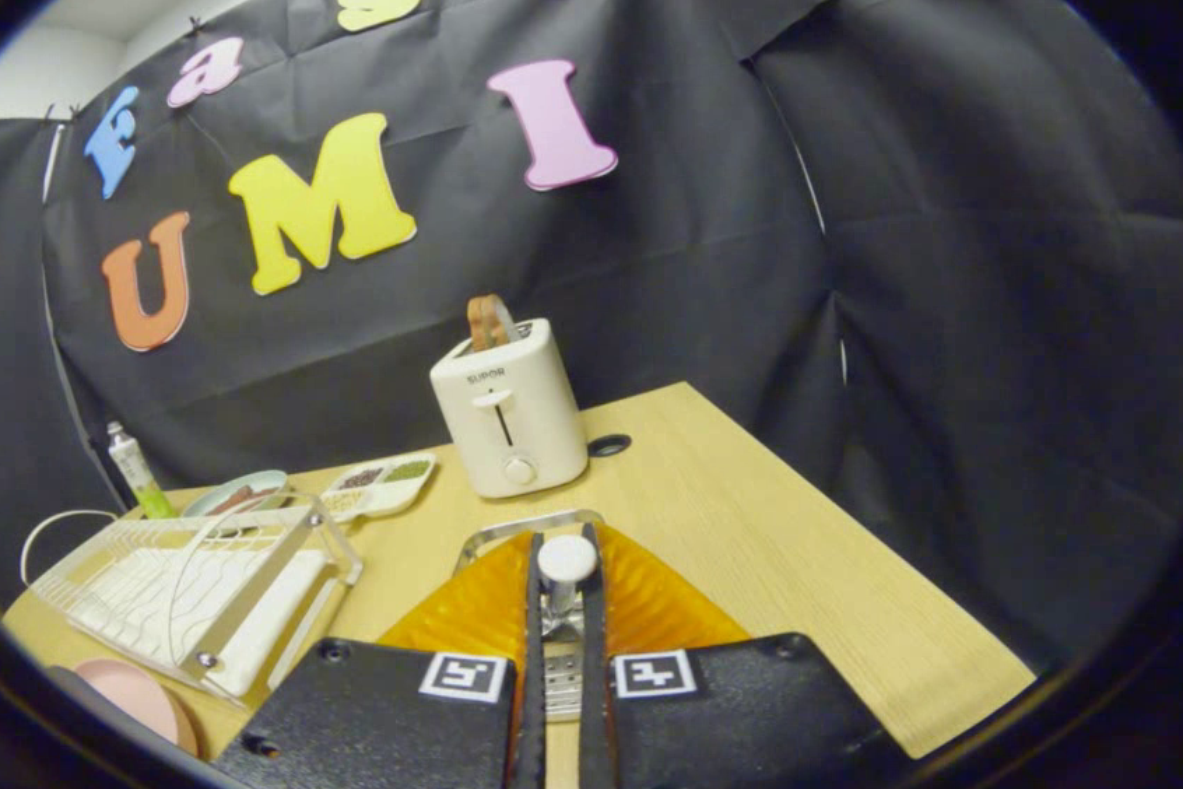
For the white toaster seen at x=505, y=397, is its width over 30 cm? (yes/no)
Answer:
no
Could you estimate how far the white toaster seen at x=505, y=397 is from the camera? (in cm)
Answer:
roughly 39 cm
